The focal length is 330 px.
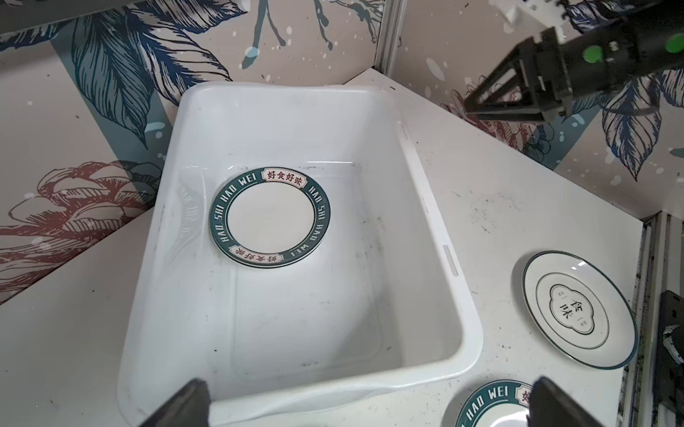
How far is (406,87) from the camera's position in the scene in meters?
0.89

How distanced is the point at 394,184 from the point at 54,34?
42.1 cm

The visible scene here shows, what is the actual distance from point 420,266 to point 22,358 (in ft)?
1.55

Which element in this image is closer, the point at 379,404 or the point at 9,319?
the point at 379,404

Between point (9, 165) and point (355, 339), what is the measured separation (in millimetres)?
442

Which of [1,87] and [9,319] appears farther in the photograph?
[9,319]

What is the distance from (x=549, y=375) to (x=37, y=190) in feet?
2.29

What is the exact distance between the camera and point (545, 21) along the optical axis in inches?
12.61

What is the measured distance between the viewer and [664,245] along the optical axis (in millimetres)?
593

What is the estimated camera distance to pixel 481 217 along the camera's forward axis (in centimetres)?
59.2

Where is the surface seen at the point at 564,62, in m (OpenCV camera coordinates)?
(0.210, -0.133, 0.289)

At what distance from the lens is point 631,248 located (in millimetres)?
583

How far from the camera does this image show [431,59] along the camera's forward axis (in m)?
0.80

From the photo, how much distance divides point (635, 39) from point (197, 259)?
526 millimetres

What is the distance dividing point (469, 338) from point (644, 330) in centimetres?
41.1

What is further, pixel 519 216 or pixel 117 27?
pixel 519 216

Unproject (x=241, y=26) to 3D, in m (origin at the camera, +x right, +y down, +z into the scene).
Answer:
(-0.157, -0.276, 0.525)

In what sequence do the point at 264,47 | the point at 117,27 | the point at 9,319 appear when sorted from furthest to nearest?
the point at 264,47 > the point at 9,319 > the point at 117,27

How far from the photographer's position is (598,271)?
532 mm

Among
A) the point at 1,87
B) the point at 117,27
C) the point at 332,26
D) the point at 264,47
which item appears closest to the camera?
the point at 1,87

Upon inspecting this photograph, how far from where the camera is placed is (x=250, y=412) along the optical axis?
273mm

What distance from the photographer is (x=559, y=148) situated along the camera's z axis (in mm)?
715

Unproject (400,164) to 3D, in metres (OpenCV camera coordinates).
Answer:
(0.085, -0.067, 0.466)
